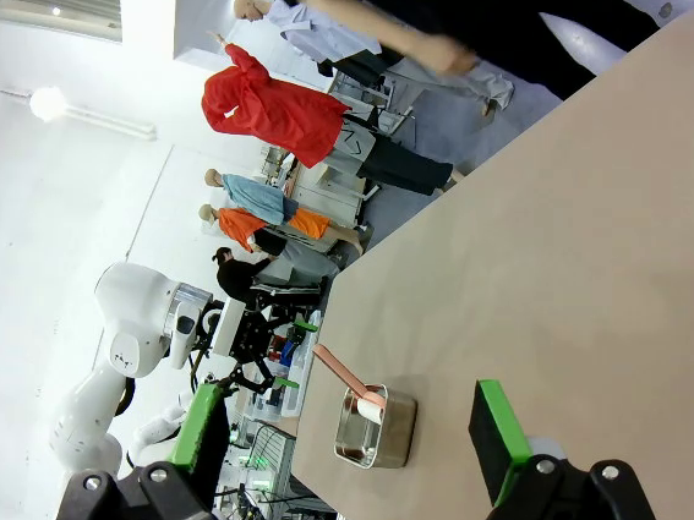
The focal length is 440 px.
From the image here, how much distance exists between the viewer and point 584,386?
0.35 meters

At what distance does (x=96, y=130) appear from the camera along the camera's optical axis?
11.567 ft

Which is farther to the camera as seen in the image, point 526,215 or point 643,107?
point 526,215

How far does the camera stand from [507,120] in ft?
7.35

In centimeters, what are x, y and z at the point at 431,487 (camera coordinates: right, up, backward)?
(10.7, -29.1, -51.1)

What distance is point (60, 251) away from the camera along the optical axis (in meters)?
3.25

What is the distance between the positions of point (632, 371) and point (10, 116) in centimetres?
473.7

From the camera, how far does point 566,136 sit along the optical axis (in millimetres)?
481

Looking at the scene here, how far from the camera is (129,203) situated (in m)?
3.55

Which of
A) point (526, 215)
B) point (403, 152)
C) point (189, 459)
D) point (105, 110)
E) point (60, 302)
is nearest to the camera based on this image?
point (189, 459)

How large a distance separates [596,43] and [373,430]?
1.86 metres

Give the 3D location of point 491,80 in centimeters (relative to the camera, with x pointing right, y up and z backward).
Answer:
(82.8, 104.8, -234.6)

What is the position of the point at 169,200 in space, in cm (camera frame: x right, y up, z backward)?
(-155.8, 53.3, -368.5)

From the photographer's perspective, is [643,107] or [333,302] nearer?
[643,107]

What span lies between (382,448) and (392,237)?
50.4 cm

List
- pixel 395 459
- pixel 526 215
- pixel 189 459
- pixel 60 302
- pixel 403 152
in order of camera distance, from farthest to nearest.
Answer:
1. pixel 60 302
2. pixel 403 152
3. pixel 395 459
4. pixel 526 215
5. pixel 189 459

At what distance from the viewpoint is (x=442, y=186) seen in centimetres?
266.3

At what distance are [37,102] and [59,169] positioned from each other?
732mm

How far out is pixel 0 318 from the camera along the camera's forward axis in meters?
2.94

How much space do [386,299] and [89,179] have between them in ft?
11.70

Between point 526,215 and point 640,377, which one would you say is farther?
point 526,215

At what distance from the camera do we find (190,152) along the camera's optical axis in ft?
12.55

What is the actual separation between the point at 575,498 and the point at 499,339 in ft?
1.42
